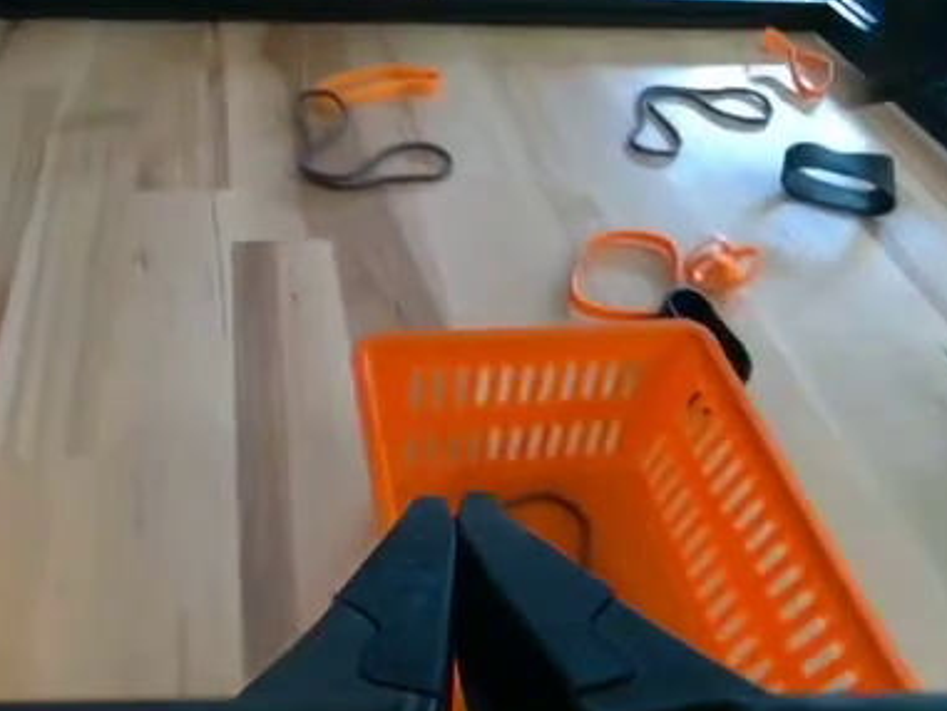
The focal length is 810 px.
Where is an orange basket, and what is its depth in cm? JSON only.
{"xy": [597, 416], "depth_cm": 26.7}
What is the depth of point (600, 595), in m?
0.07
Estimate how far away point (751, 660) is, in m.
0.22
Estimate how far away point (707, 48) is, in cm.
52.5
